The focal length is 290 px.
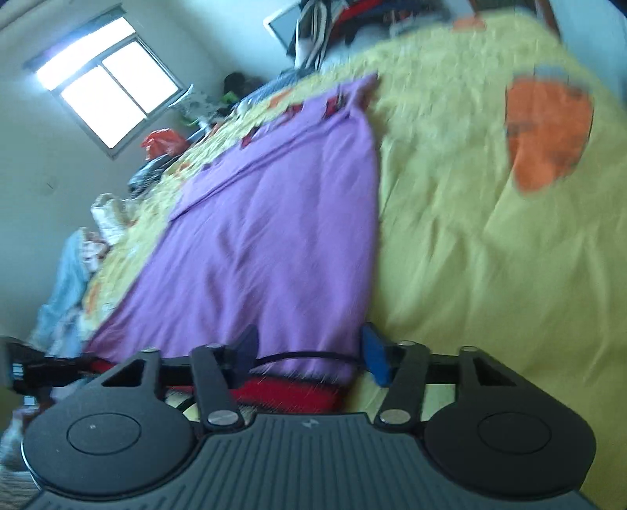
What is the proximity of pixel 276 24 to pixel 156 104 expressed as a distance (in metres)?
1.390

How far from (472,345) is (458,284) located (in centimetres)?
3.6

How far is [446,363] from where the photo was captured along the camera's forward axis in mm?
83

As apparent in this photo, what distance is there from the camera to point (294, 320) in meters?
0.201

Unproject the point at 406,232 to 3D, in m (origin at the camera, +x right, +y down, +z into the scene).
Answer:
(0.064, -0.021, 0.189)

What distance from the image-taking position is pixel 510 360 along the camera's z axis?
103mm

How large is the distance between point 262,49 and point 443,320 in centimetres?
325.8

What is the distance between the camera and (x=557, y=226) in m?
0.117

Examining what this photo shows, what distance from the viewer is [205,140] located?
1100 millimetres

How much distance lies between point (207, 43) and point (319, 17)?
180.6cm

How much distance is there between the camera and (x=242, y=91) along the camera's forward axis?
2.651m

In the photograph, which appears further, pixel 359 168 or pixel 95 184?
pixel 95 184

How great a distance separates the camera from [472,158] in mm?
190

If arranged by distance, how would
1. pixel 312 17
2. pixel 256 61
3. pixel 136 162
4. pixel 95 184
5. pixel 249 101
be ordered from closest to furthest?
pixel 249 101, pixel 312 17, pixel 95 184, pixel 136 162, pixel 256 61

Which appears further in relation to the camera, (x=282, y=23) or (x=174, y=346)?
(x=282, y=23)

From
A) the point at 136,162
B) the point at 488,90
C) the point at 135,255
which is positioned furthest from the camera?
the point at 136,162

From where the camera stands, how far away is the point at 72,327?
3.104ft

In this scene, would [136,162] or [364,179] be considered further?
[136,162]

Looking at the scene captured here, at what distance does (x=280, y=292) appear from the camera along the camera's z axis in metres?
0.229

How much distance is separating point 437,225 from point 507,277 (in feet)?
0.204

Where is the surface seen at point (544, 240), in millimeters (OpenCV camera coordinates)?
(126, -13, 120)

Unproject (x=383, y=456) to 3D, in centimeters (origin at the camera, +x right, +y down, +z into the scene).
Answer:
(1.4, 3.5, 4.5)

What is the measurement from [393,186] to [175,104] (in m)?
2.898
